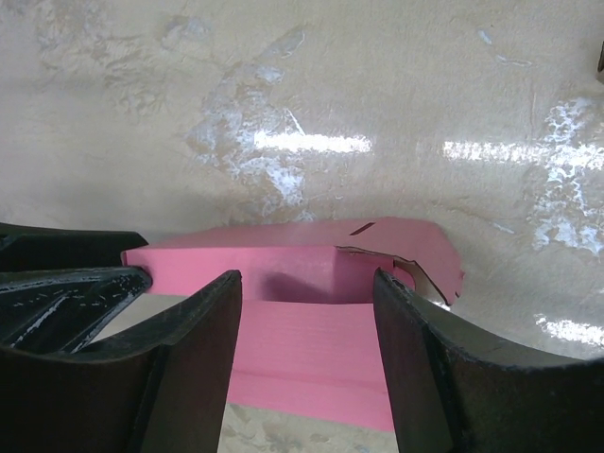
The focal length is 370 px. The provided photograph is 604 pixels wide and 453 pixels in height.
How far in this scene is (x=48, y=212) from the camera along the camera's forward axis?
362 millimetres

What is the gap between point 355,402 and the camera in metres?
0.232

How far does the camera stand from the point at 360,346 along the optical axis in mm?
227

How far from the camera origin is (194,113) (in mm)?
275

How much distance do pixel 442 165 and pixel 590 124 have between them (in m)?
0.069

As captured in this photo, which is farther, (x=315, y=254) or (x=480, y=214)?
(x=480, y=214)

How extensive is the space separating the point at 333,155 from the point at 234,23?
0.117 metres

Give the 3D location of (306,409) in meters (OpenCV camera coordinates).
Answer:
(0.003, 0.124, 0.250)

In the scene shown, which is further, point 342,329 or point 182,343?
point 342,329

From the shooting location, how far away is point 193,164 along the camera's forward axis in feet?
0.916

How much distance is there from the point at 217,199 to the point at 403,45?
0.515ft

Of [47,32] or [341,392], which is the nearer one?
[341,392]

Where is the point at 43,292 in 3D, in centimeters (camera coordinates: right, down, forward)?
(-11.7, 3.0, 16.8)

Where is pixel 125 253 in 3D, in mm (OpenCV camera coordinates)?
(-97, 15, 205)

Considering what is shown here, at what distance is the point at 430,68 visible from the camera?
7.96 inches

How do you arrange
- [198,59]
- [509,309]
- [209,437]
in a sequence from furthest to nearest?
[198,59], [509,309], [209,437]

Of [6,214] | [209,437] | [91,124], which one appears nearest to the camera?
[209,437]

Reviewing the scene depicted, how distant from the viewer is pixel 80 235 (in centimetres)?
20.8

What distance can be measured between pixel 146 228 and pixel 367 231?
20.4cm

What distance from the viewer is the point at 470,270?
201mm

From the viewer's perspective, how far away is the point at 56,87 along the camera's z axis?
13.44 inches

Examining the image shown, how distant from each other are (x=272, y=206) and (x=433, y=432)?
19.3cm

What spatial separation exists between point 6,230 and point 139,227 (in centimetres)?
11.2
